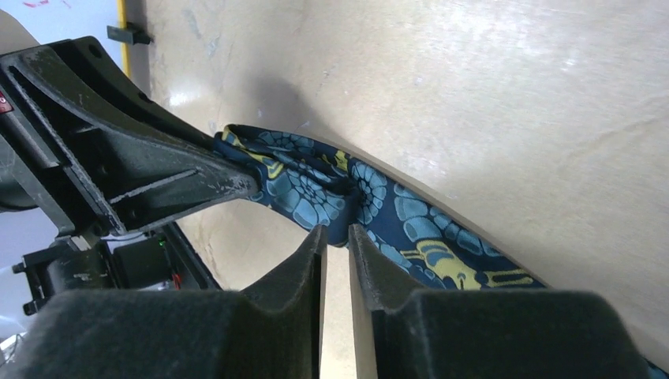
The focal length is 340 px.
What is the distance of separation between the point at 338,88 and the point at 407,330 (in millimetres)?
173

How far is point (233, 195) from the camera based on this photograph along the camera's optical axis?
201mm

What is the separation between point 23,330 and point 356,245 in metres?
0.408

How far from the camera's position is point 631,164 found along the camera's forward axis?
11.0cm

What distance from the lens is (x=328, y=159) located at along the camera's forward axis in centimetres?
20.2

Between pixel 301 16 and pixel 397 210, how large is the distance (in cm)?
12.9

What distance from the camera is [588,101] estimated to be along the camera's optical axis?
0.114 metres

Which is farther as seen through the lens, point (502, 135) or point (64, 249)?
point (64, 249)

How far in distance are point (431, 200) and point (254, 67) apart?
165mm

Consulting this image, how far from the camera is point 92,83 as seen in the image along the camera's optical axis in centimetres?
17.9

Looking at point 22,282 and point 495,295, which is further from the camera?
point 22,282

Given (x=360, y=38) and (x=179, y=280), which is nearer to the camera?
(x=360, y=38)

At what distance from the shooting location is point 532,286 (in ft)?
0.446

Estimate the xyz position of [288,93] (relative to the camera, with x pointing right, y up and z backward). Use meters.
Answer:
(-0.035, 0.068, -0.227)

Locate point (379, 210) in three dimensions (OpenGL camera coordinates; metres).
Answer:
(0.020, -0.008, -0.181)

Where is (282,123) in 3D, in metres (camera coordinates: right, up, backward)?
(-0.041, 0.050, -0.239)

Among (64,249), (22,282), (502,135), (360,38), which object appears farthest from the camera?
(64,249)

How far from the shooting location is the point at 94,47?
18.5 cm

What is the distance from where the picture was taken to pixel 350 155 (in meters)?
0.191

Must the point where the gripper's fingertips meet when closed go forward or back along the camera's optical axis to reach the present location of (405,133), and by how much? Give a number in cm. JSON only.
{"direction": "forward", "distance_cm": 1.9}

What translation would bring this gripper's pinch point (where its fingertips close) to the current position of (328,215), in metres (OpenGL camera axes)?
(-0.005, 0.004, -0.037)

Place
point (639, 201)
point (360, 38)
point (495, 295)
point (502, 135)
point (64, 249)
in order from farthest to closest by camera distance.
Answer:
1. point (64, 249)
2. point (360, 38)
3. point (502, 135)
4. point (639, 201)
5. point (495, 295)

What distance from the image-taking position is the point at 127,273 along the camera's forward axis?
0.419 m

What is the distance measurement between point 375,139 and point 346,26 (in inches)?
2.42

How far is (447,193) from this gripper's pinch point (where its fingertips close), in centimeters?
5.5

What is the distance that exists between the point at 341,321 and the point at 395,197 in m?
0.114

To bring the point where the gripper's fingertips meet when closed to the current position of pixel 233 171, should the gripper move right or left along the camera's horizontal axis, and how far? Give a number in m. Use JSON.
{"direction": "left", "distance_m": 0.059}
